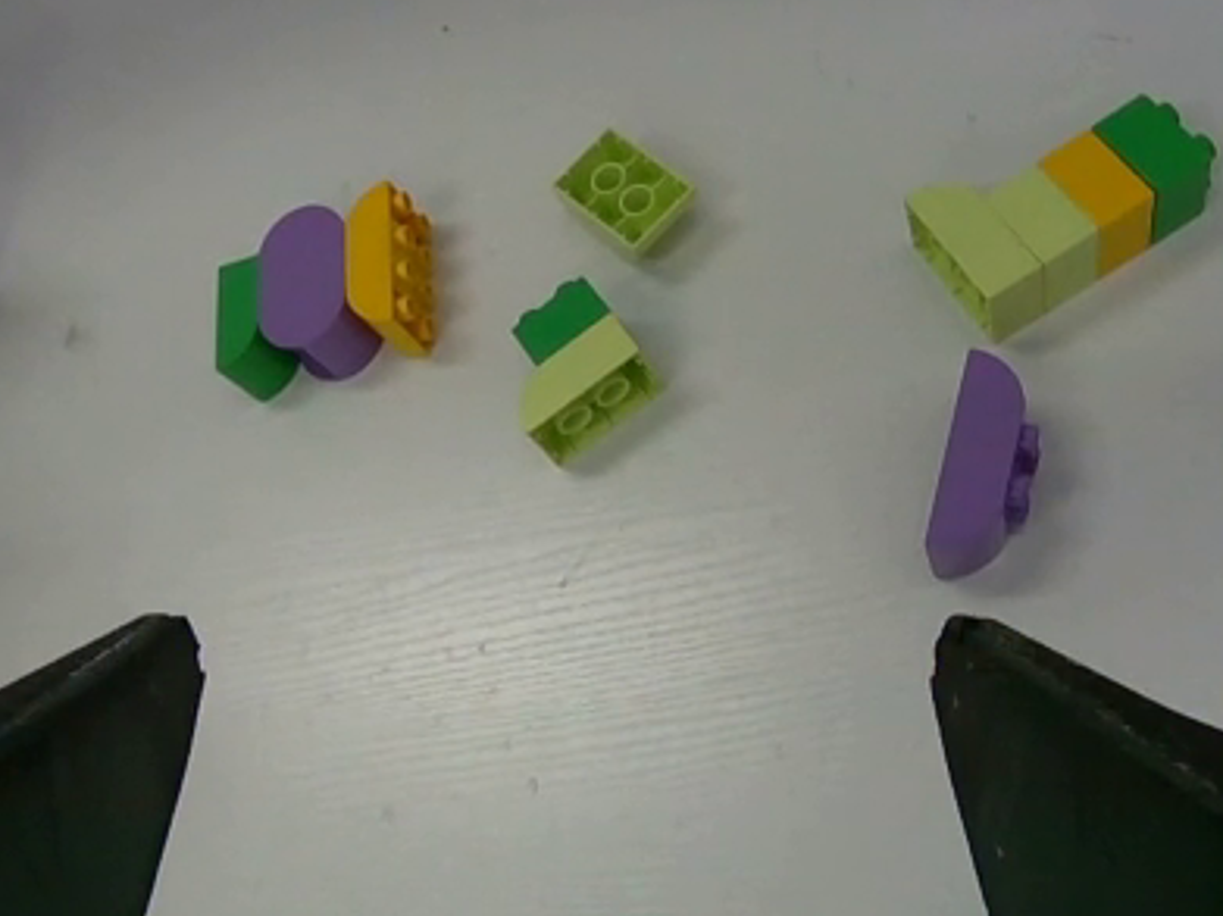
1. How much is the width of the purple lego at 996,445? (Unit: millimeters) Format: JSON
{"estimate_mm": 26}
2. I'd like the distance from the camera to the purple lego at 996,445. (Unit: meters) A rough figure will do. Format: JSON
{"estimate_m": 0.35}
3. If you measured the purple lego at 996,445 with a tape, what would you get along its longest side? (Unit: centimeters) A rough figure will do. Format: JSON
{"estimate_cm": 6}
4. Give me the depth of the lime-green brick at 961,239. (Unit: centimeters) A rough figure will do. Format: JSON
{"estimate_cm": 38}
